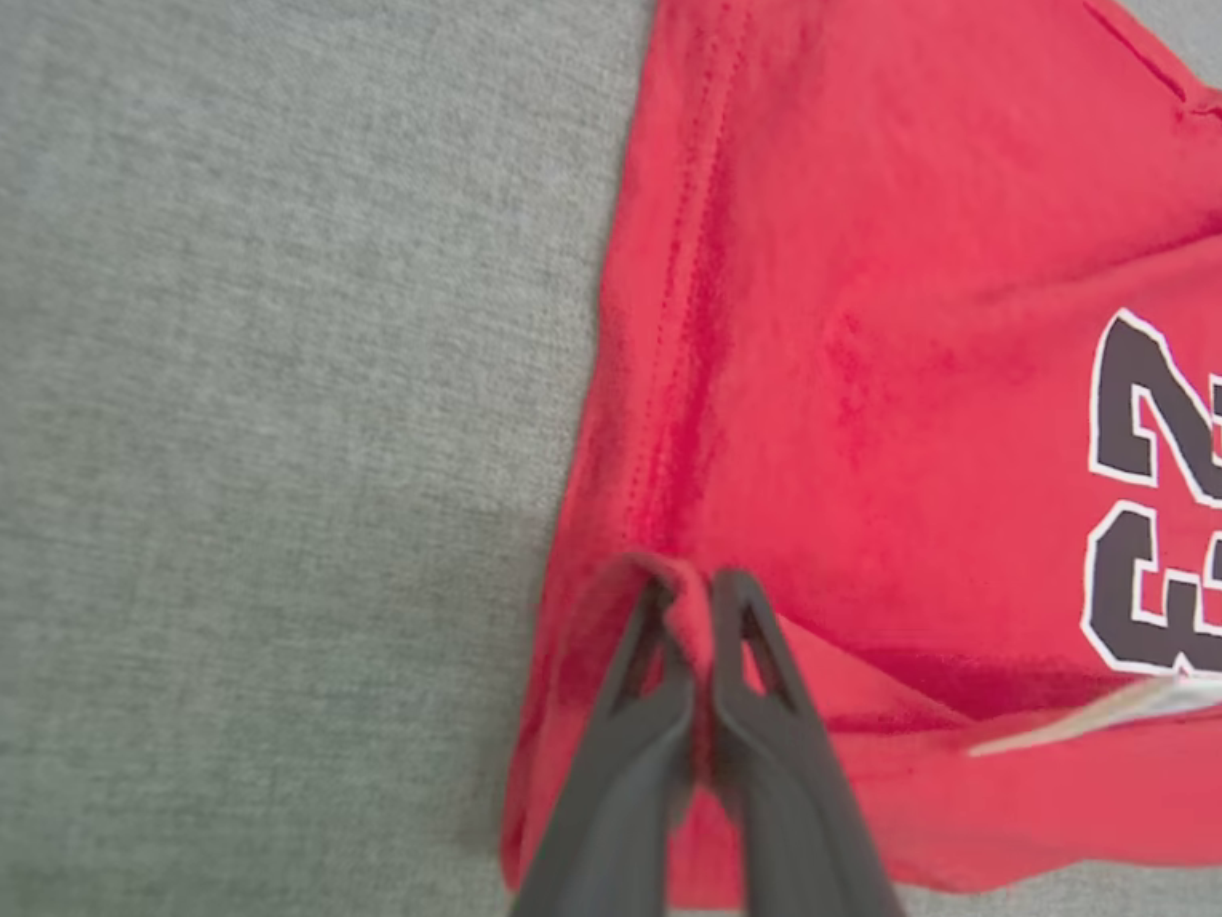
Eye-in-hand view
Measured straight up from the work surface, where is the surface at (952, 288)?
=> 0.0 cm
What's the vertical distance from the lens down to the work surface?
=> 13.2 cm
